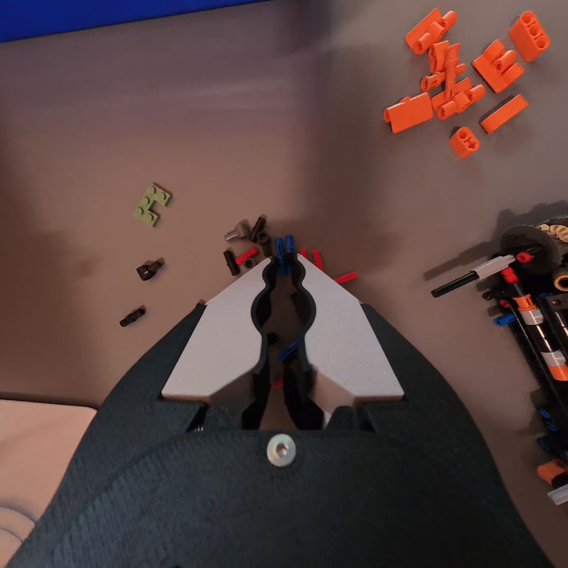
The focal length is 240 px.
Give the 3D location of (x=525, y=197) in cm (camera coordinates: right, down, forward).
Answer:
(14.2, -5.1, 14.3)

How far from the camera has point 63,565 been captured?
0.036 m

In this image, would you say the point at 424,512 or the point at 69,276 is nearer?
the point at 424,512

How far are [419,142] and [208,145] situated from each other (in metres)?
0.133

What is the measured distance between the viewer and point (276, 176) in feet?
0.506

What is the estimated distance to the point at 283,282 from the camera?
0.155 meters

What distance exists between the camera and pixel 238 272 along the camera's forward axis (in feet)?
0.508

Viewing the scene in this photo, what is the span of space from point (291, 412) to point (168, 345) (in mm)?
109

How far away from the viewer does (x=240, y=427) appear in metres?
0.159

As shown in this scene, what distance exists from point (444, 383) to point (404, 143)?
0.470ft

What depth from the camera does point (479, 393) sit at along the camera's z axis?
0.146 metres

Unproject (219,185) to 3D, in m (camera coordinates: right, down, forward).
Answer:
(-0.042, -0.064, 0.157)

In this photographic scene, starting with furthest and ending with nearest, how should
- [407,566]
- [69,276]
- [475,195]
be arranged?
1. [69,276]
2. [475,195]
3. [407,566]

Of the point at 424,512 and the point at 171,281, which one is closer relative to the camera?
the point at 424,512

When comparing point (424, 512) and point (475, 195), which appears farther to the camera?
point (475, 195)

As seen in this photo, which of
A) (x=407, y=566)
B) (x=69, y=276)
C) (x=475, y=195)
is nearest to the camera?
(x=407, y=566)

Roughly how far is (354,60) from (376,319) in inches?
6.45

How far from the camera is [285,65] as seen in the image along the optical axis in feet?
0.500

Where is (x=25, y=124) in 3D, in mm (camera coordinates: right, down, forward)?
(-180, -111, 166)

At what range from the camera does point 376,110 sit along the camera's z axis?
0.149m

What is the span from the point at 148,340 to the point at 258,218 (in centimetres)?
11.0

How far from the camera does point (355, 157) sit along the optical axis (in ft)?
0.493
